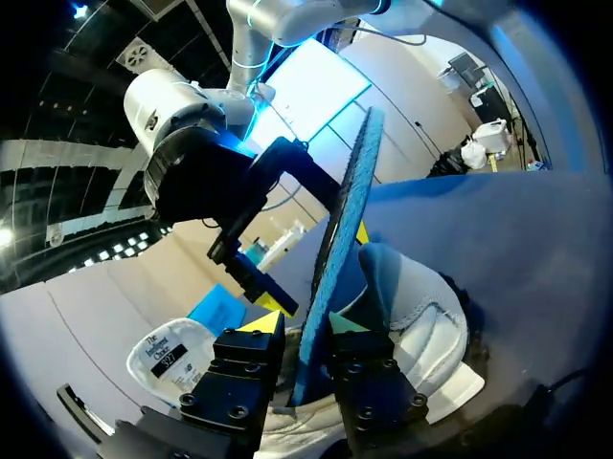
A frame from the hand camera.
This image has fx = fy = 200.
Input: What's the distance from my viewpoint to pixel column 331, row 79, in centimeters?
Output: 122.6 cm.
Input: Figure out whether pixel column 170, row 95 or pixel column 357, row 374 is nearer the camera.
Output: Pixel column 357, row 374.
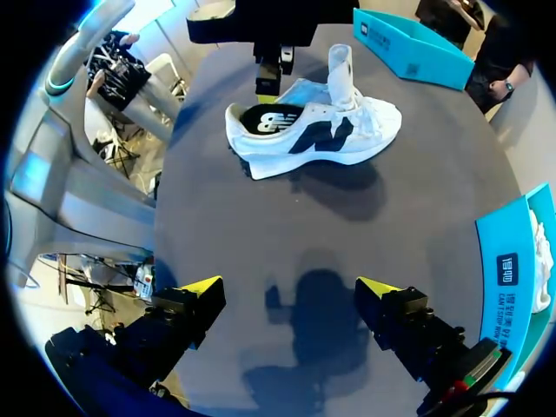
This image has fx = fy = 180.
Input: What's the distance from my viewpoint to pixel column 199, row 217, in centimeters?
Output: 30.0 cm.
